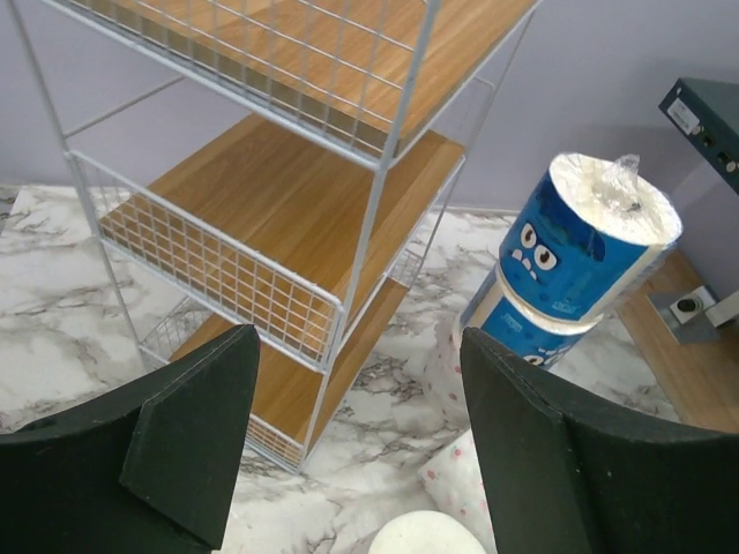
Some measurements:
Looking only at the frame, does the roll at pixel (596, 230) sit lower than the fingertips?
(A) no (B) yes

A

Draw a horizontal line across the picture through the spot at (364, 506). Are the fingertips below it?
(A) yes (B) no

B

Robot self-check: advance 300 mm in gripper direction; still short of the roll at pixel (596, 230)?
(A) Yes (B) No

B

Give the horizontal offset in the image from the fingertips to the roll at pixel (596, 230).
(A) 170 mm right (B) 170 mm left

A

